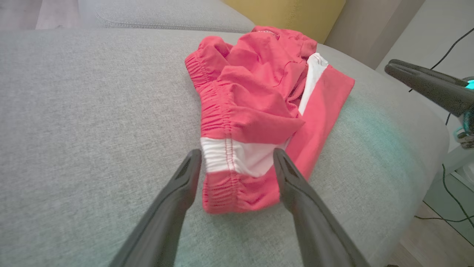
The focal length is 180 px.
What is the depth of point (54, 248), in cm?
9.2
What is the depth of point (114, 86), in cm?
17.8
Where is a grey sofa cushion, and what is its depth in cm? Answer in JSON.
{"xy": [198, 15], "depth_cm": 54.3}
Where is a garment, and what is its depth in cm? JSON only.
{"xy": [241, 73], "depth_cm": 16.9}
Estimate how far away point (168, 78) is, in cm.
21.2
